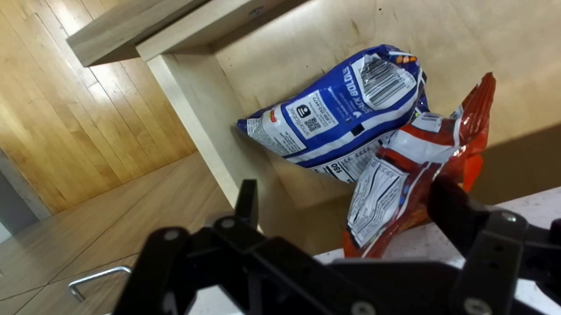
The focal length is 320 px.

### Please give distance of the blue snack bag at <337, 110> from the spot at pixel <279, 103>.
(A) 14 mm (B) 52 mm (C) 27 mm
B

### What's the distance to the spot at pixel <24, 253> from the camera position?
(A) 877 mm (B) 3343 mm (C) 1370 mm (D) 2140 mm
A

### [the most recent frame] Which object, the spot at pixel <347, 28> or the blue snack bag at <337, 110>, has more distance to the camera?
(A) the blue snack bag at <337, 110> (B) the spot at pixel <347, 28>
B

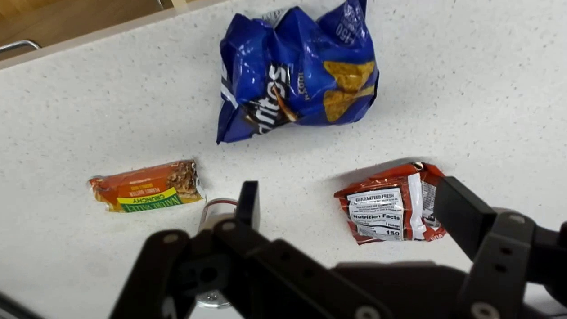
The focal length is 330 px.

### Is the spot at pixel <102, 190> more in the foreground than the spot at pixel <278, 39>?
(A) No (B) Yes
A

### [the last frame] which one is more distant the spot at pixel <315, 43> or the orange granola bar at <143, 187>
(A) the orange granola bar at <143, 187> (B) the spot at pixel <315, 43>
A

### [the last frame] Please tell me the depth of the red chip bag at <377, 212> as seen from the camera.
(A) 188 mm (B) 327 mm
B

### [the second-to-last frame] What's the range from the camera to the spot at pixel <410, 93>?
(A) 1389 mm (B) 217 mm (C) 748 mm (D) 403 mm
B

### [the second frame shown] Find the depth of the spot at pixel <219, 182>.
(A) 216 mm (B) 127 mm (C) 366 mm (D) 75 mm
C

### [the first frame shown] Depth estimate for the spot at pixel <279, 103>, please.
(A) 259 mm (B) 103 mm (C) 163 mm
A

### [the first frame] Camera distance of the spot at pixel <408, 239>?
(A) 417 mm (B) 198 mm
B

